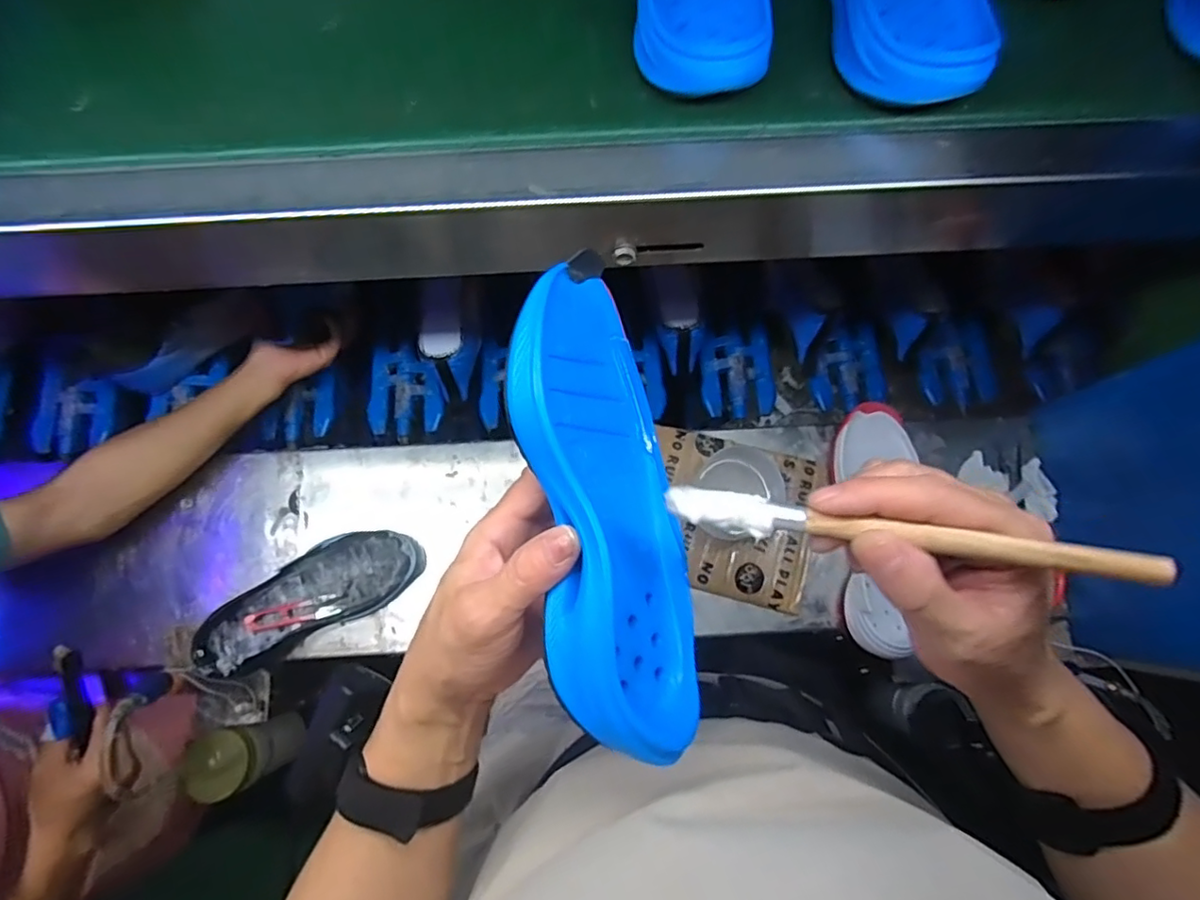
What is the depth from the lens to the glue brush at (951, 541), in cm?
24.2
